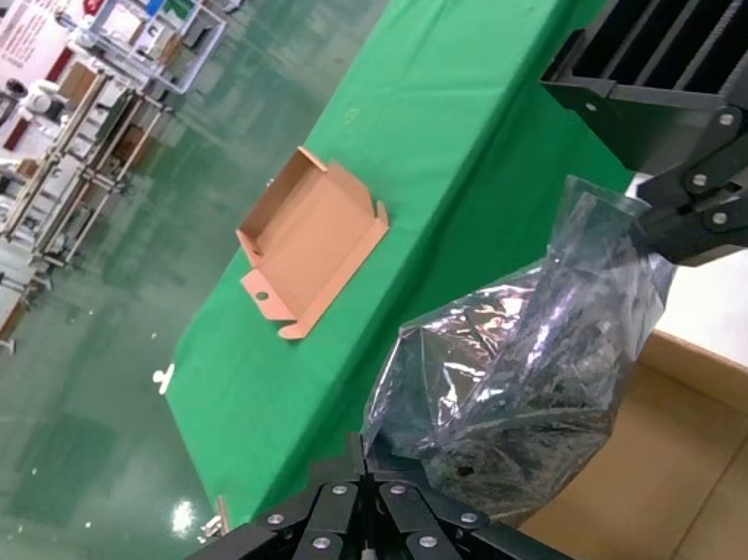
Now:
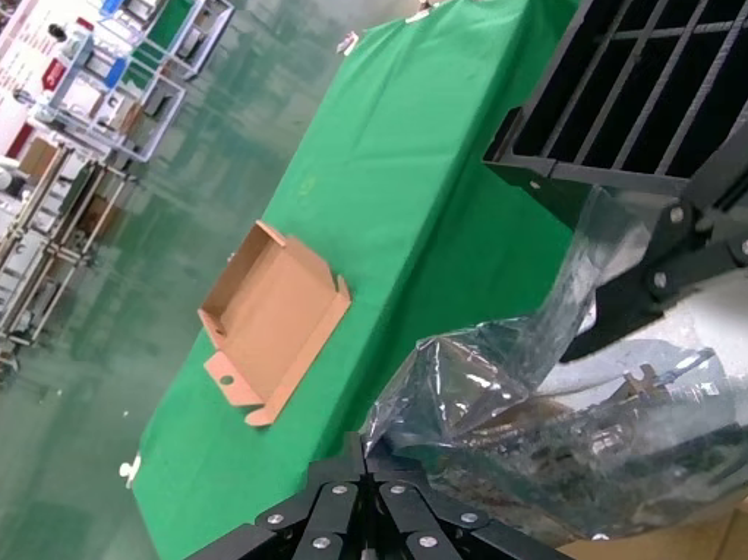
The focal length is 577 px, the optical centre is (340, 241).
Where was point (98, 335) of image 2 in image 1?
[129, 261]
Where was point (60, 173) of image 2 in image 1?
[98, 100]
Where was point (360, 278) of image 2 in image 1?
[400, 205]
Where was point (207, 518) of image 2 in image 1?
[236, 420]
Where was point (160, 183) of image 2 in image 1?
[195, 117]
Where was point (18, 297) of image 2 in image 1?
[53, 219]
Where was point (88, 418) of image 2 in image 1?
[117, 339]
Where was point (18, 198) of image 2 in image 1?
[56, 122]
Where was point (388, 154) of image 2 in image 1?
[436, 86]
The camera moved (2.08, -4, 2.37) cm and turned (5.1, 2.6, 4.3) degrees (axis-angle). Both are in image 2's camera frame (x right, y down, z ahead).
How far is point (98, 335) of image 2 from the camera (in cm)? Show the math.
Match in image 1: (129, 261)
Lens distortion: small
Without the rotation = (129, 261) rotated by (-5.1, -2.6, -4.3) degrees = (101, 331)
Parallax in y = 331 − 335 = -4 px, too small to triangulate
Estimated depth ≈ 523.3 cm
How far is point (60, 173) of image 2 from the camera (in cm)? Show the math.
Match in image 1: (98, 100)
Lens distortion: small
Without the rotation = (98, 100) rotated by (-5.1, -2.6, -4.3) degrees = (63, 171)
Parallax in x = 63 − 60 = 3 px, too small to triangulate
Estimated depth ≈ 646.7 cm
